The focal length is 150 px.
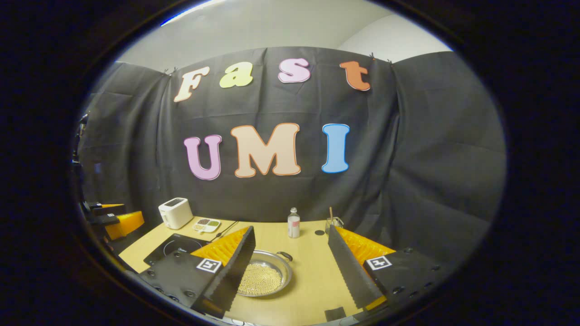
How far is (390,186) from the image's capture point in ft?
2.510

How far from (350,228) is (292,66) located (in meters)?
1.278

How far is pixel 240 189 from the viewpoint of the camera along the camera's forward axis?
0.811 m

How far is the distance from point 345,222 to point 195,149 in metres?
1.106

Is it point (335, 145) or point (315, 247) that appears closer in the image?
point (315, 247)

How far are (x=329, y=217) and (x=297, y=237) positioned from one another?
0.914ft

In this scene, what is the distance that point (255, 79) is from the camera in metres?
0.724

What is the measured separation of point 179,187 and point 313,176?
917 millimetres

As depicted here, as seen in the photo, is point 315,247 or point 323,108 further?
point 323,108

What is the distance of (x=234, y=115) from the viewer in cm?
75.0

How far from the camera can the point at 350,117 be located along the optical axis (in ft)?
2.479

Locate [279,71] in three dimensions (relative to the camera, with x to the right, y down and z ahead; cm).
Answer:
(-6.9, -66.9, 71.9)

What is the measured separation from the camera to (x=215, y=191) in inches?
31.74

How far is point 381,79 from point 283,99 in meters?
0.696

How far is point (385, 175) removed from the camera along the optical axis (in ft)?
2.612

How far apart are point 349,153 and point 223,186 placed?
77.4 centimetres

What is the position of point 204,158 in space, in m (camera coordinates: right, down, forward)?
(-0.531, -0.053, 0.776)

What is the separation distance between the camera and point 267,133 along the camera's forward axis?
0.769 metres

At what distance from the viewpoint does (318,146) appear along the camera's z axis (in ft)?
2.568

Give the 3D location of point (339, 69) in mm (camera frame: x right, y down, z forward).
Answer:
(318, -719, 710)
